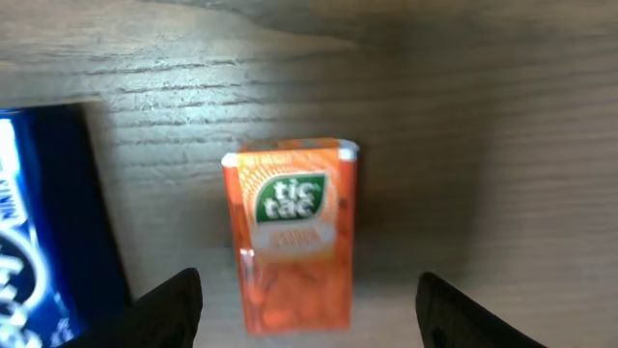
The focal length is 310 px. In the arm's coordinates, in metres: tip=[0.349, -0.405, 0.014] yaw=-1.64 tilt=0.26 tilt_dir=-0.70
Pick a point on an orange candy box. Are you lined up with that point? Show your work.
Orange candy box: pixel (293, 232)
Going straight down, the gripper lands at: (302, 285)
Offset right in the image ≈ -0.002 m
Offset up in the image ≈ 0.019 m
Image right, in the arm's axes = (cos(yaw), sin(yaw)) = (cos(-1.64), sin(-1.64)) = (-0.069, -0.998)
Image up, in the arm's axes = (-sin(yaw), cos(yaw)) = (0.998, -0.069)
Move = offset right × image right + offset up × image up = -0.002 × (-0.069, -0.998) + 0.019 × (0.998, -0.069) = (0.019, 0.001) m
Goal = tip + move = (0.349, -0.405) + (0.019, 0.001) = (0.368, -0.404) m
Length of the move = √(0.019² + 0.001²) = 0.019 m
Lined up (within 0.02 m)? 0.019 < 0.02, so yes
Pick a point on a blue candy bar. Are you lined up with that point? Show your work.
Blue candy bar: pixel (40, 232)
Going straight down, the gripper lands at: (302, 285)
Offset right in the image ≈ -0.075 m
Offset up in the image ≈ 0.021 m
Image right, in the arm's axes = (cos(yaw), sin(yaw)) = (cos(-1.64), sin(-1.64)) = (-0.069, -0.998)
Image up, in the arm's axes = (-sin(yaw), cos(yaw)) = (0.998, -0.069)
Move = offset right × image right + offset up × image up = -0.075 × (-0.069, -0.998) + 0.021 × (0.998, -0.069) = (0.026, 0.073) m
Goal = tip + move = (0.349, -0.405) + (0.026, 0.073) = (0.375, -0.332) m
Length of the move = √(0.026² + 0.073²) = 0.077 m
Lined up (within 0.02 m)? 0.077 ≥ 0.02, so no
